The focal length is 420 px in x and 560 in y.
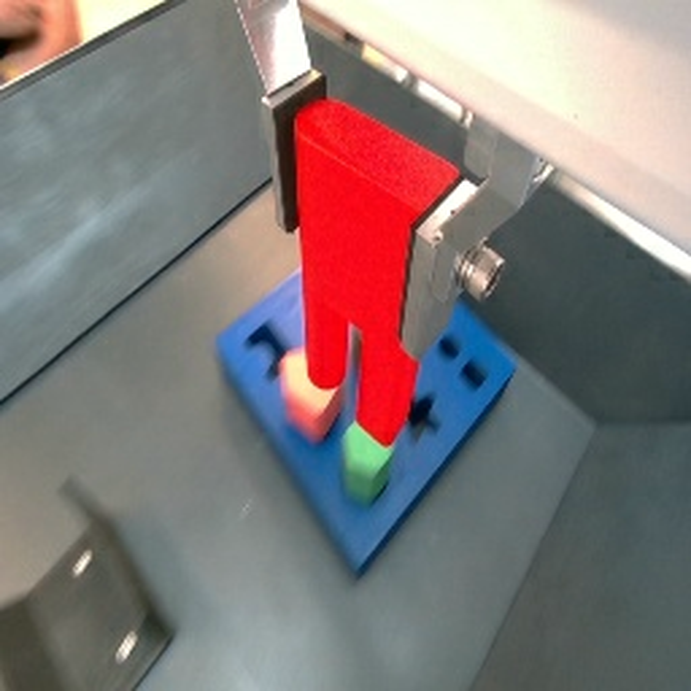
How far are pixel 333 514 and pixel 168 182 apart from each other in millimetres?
395

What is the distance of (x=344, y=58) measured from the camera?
515mm

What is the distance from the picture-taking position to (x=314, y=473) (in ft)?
1.268

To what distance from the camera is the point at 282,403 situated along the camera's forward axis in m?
0.416

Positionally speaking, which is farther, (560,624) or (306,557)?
(306,557)

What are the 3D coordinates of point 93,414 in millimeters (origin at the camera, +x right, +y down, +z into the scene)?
(-272, 58, 464)

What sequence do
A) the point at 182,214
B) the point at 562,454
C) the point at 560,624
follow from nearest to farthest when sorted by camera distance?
the point at 560,624 → the point at 562,454 → the point at 182,214

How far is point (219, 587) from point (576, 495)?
1.160 feet

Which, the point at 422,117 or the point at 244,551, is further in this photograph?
the point at 422,117

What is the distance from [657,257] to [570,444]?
16.4cm

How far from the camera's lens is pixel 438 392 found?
1.386 feet

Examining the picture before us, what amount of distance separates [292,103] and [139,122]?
0.488m

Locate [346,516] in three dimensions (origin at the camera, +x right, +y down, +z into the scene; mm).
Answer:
(8, 113, 370)

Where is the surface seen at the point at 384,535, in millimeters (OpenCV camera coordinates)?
(41, 125, 366)

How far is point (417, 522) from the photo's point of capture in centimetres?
41.9

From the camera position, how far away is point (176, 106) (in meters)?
0.556

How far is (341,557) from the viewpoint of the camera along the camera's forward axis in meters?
0.404

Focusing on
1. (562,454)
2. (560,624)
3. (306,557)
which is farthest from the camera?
(562,454)

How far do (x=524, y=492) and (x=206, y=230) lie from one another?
46.5 cm

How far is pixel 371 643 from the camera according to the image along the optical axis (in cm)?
37.3

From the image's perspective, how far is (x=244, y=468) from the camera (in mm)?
441

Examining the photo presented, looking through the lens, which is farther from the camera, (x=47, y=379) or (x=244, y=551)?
(x=47, y=379)

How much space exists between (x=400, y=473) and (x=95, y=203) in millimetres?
432
